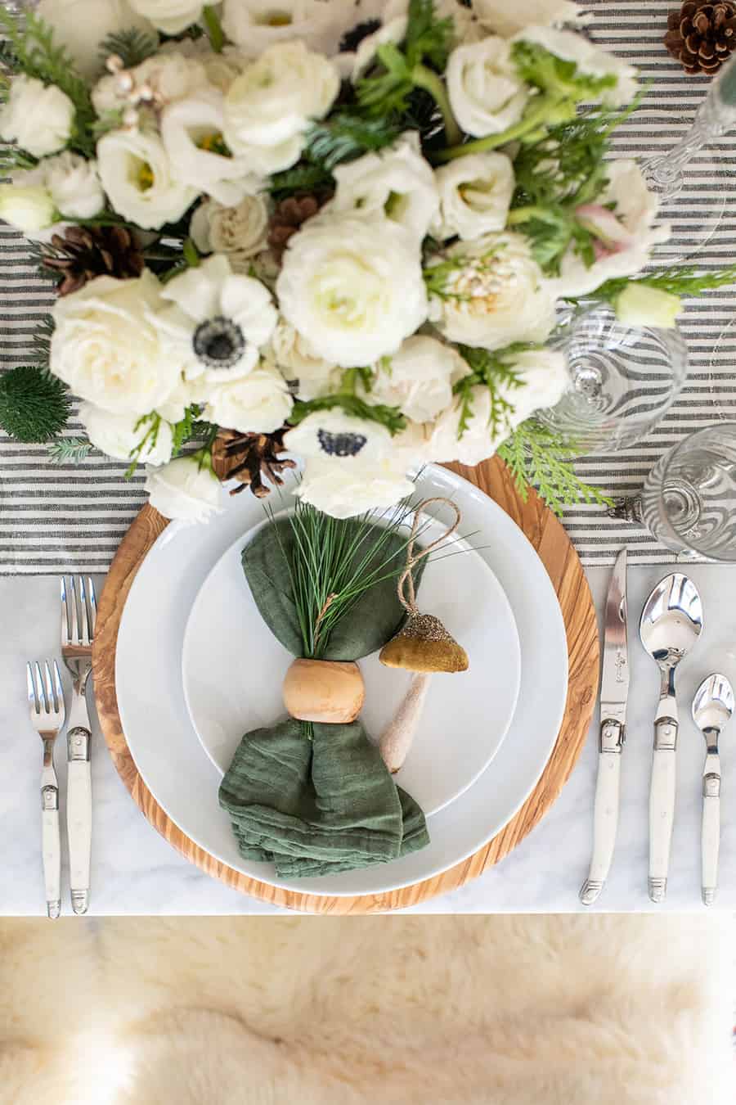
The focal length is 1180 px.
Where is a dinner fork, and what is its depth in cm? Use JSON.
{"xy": [78, 732], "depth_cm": 74.8}
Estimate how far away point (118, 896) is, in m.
0.760
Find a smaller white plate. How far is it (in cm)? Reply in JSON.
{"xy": [451, 704], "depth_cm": 74.0}
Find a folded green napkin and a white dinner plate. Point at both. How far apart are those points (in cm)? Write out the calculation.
Folded green napkin: pixel (319, 761), depth ~ 71.4 cm
White dinner plate: pixel (199, 773), depth ~ 74.1 cm
Difference across the image ~ 7.8 cm
Depth difference = 74.1 - 71.4 = 2.7 cm
Total distance = sqrt(difference across the image**2 + depth difference**2) = sqrt(7.8**2 + 2.7**2) = 8.3 cm
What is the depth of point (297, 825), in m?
0.710
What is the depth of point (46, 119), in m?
0.480
